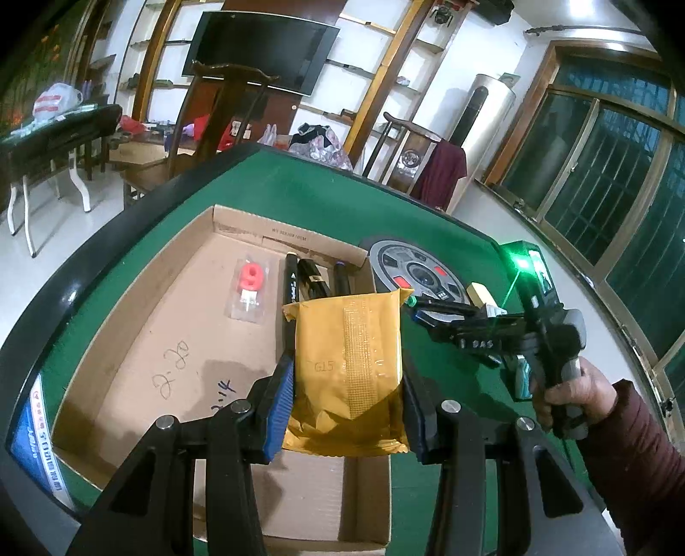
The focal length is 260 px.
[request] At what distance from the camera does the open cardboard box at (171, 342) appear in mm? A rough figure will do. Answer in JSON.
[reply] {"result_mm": 173}
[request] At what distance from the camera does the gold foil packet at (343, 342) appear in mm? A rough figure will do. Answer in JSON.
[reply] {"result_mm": 104}
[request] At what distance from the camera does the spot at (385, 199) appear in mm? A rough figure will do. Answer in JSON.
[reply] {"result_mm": 645}
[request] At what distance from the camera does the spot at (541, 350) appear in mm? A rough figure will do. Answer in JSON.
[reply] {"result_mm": 179}
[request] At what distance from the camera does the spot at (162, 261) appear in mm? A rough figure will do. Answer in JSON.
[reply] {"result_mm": 196}
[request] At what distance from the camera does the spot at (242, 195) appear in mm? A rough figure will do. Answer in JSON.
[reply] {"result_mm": 394}
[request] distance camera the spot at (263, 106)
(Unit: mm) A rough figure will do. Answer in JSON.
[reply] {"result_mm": 1742}
